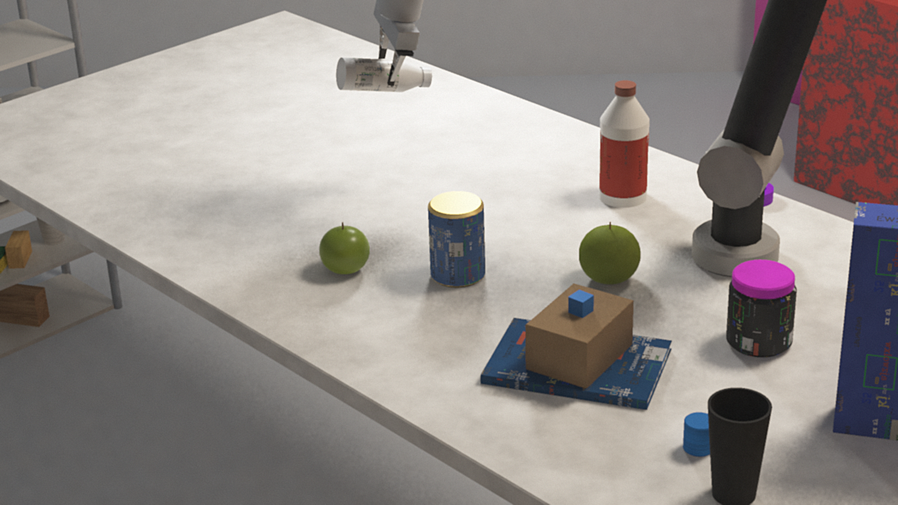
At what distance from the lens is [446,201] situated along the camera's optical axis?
211.9 centimetres

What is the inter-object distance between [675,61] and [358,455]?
2053 millimetres

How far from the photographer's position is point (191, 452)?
10.245 feet

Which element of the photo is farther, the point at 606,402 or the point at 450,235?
the point at 450,235

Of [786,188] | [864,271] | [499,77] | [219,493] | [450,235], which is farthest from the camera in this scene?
[499,77]

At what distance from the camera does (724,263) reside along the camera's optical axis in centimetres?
213.1

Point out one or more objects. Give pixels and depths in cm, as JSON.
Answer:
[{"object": "cylinder", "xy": [696, 434], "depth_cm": 177.6}, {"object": "cup", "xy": [736, 442], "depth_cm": 166.1}]

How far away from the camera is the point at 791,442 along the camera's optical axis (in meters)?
1.81

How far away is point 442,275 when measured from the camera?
2.13m

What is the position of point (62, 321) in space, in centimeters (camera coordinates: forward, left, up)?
(355.5, 85.0, -15.2)

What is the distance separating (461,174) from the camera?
2.44 meters

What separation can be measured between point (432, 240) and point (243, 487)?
106.9 centimetres

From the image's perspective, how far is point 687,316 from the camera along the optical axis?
2056mm

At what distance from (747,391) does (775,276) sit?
282 mm

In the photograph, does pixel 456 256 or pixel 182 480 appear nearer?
pixel 456 256

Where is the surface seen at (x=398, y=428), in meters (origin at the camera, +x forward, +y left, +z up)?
(1.888, 0.059, -0.206)

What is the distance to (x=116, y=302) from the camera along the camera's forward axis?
360.8cm

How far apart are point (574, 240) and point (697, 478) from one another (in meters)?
0.56
